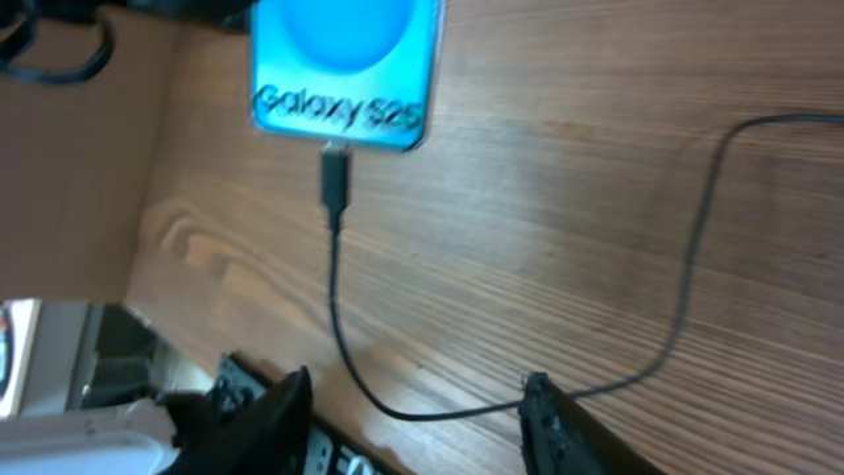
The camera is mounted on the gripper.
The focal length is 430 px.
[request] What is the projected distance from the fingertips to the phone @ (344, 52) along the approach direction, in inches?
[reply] 3.5
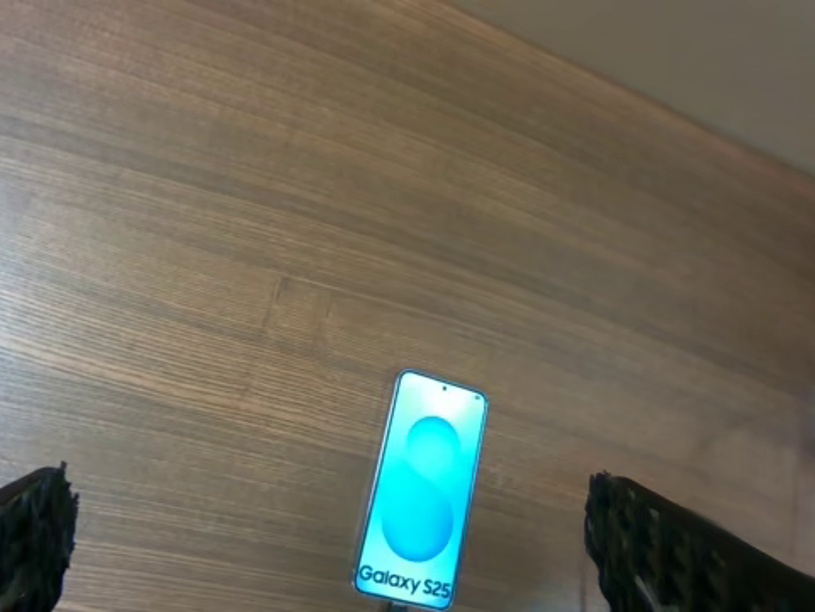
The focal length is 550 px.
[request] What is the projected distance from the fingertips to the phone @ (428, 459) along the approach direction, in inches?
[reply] 8.7
